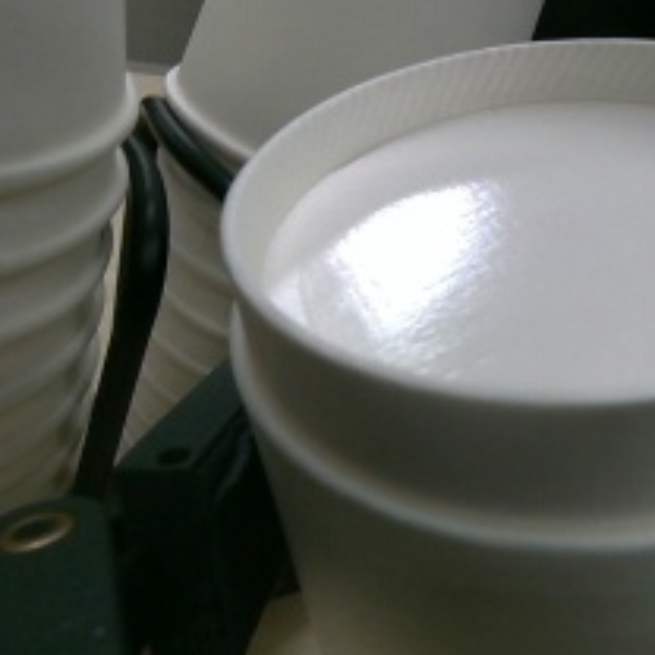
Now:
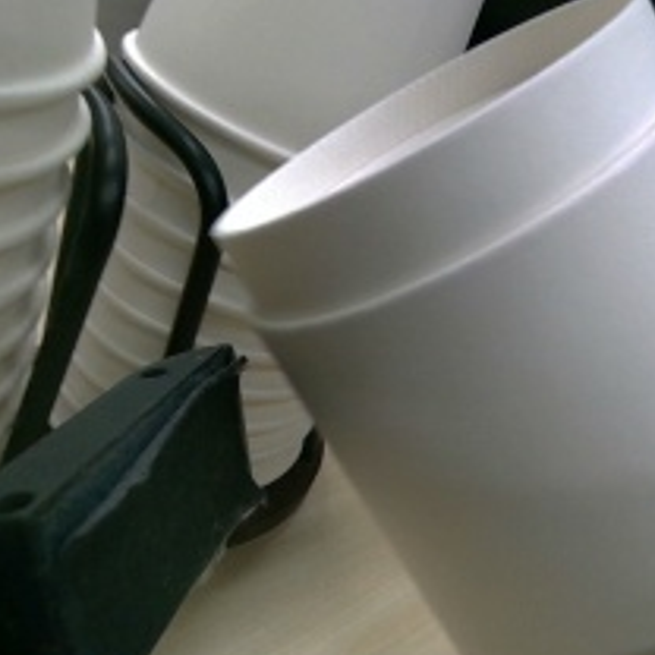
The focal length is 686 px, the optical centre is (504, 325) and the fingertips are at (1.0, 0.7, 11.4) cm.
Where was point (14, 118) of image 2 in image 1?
[41, 191]
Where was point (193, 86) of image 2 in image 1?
[235, 127]
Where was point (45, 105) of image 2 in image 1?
[76, 171]
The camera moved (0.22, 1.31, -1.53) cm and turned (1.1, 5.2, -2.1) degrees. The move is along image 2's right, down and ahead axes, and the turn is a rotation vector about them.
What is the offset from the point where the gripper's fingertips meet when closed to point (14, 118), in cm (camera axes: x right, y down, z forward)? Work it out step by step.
Match in image 1: (41, 191)
Lens distortion: small
Corrected for the turn = (41, 191) rotated by (-1.1, -5.2, 2.1) degrees = (-48, 177)
Shift in x = -48 - 14 = -62 px
Pixels from centre = -48 - 504 = -552 px
Depth = (focal length * move right - pixels from centre * move ahead) / shift = (686 * 0.22 - (-552) * (-1.53)) / (-62) = (150.92 - 844.56) / (-62) = -693.64 / (-62) = 11.2 cm
Right of the camera = (x - centre x) * depth / focal length = (14 - 504) * 11.2 / 686 = -8.0 cm
Down from the camera = (y - centre y) * depth / focal length = (118 - 325) * 11.2 / 686 = -3.4 cm
Offset = (right, down, depth) - fingertips = (-8.0, -3.4, 11.2) - (1.0, 0.7, 11.4) = (-9.0, -4.1, -0.2) cm
If I closed now, would that point be between the fingertips? no
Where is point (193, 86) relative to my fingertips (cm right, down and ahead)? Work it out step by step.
Match in image 1: (235, 127)
Lens distortion: small
Corrected for the turn = (235, 127) rotated by (-1.1, -5.2, 2.1) degrees = (170, 122)
Shift in y = 122 - 86 = 36 px
Pixels from centre = 122 - 325 = -203 px
Depth = (focal length * move down - pixels from centre * move ahead) / shift = (686 * 1.31 - (-203) * (-1.53)) / 36 = (898.66 - 310.59) / 36 = 588.07 / 36 = 16.3 cm
Right of the camera = (x - centre x) * depth / focal length = (193 - 504) * 16.3 / 686 = -7.4 cm
Down from the camera = (y - centre y) * depth / focal length = (86 - 325) * 16.3 / 686 = -5.7 cm
Offset = (right, down, depth) - fingertips = (-7.4, -5.7, 16.3) - (1.0, 0.7, 11.4) = (-8.4, -6.4, 4.9) cm
If I closed now, would that point be between the fingertips? no
